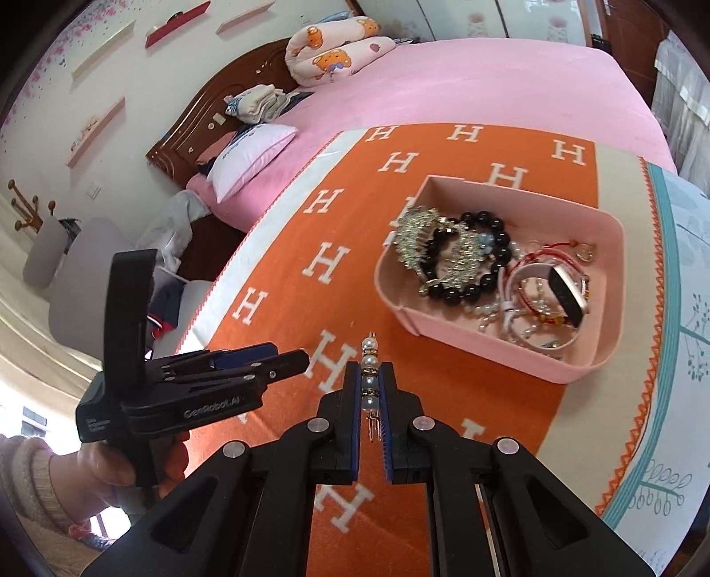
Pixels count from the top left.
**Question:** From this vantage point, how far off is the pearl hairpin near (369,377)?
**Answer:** 11.8cm.

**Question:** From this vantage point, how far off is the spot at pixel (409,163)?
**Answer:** 32.6cm.

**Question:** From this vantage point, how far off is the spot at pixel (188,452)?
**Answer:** 26.0cm.

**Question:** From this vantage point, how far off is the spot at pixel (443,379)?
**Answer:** 19.1cm.

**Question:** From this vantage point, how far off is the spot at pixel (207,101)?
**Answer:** 113.7cm.

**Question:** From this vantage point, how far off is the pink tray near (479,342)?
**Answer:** 15.9cm.

